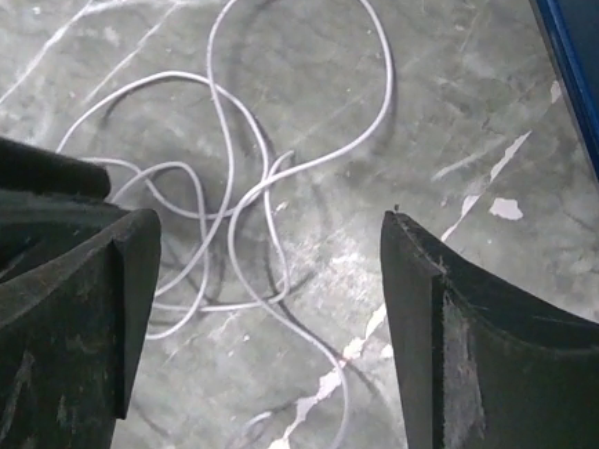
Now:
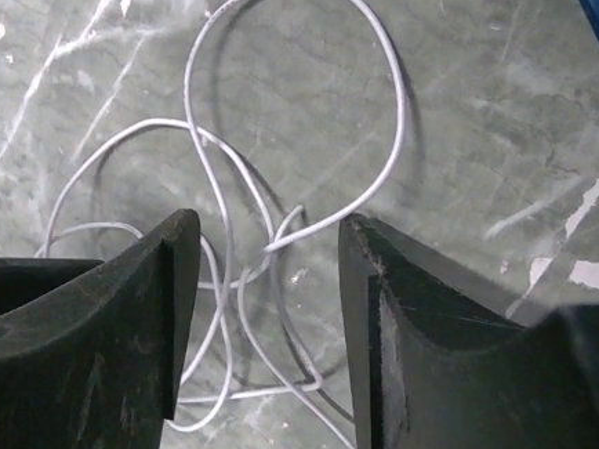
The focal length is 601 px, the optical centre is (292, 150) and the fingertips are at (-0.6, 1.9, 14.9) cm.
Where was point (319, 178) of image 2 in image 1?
[310, 129]
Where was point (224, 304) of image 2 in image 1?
[207, 234]
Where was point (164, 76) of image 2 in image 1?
[188, 39]
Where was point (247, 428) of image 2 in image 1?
[210, 343]
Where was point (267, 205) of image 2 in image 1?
[263, 149]
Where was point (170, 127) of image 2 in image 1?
[186, 80]
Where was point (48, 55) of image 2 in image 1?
[78, 12]
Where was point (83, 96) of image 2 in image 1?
[106, 48]
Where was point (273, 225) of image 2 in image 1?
[267, 166]
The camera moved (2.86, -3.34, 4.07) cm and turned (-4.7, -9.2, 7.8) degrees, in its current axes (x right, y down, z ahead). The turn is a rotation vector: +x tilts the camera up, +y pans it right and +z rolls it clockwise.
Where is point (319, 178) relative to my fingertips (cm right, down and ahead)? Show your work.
In image 1: (310, 129)
Lens distortion: small
Without the rotation = (310, 129) rotated by (4.7, 9.2, -7.8) degrees = (402, 70)
Shift in y = 70 - 178 = -108 px
Pixels from centre = 70 - 150 = -80 px
Depth = (focal length * move down - pixels from centre * move ahead) / shift = (601 * (-3.34) - (-80) * 4.07) / (-108) = (-2007.34 - (-325.6)) / (-108) = -1681.74 / (-108) = 15.6 cm
Right of the camera = (x - centre x) * depth / focal length = (319 - 292) * 15.6 / 601 = 0.7 cm
Down from the camera = (y - centre y) * depth / focal length = (178 - 150) * 15.6 / 601 = 0.7 cm
From the fingertips = (right, down, depth) - fingertips = (0.7, 0.7, 15.6) - (-0.6, 1.9, 14.9) = (1.3, -1.2, 0.7) cm
Would closing now pinch that exact spot? maybe
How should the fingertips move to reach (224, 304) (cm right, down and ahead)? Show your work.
In image 1: (207, 234)
Lens distortion: small
Without the rotation = (207, 234) rotated by (4.7, 9.2, -7.8) degrees = (313, 188)
Shift in y = 188 - 304 = -116 px
Pixels from centre = 188 - 150 = 38 px
Depth = (focal length * move down - pixels from centre * move ahead) / shift = (601 * (-3.34) - 38 * 4.07) / (-116) = (-2007.34 - 154.66) / (-116) = -2162 / (-116) = 18.6 cm
Right of the camera = (x - centre x) * depth / focal length = (224 - 292) * 18.6 / 601 = -2.1 cm
Down from the camera = (y - centre y) * depth / focal length = (304 - 150) * 18.6 / 601 = 4.8 cm
From the fingertips = (right, down, depth) - fingertips = (-2.1, 4.8, 18.6) - (-0.6, 1.9, 14.9) = (-1.5, 2.9, 3.7) cm
Would closing now pinch that exact spot? no
